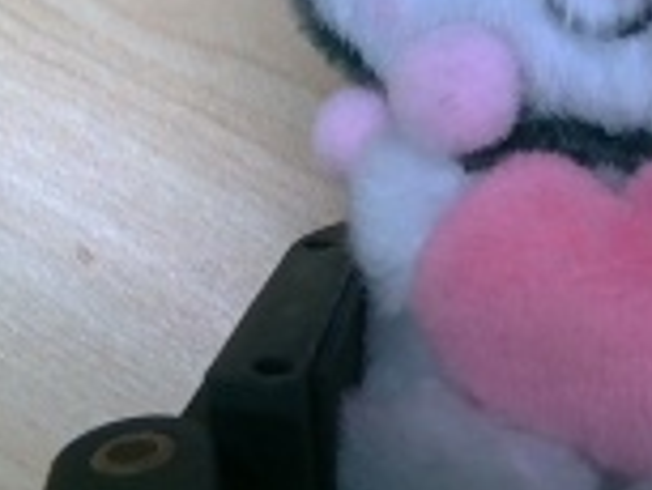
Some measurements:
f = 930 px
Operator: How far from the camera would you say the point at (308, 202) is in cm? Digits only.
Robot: 12.0
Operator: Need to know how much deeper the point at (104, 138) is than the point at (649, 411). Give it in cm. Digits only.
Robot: 5.3
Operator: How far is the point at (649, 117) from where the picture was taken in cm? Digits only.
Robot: 7.7
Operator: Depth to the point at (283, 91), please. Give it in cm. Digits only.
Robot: 12.0
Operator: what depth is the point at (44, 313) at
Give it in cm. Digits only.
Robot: 12.8
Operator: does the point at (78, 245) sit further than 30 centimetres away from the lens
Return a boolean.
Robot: false
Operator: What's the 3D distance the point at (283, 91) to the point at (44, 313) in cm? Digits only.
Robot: 4.2
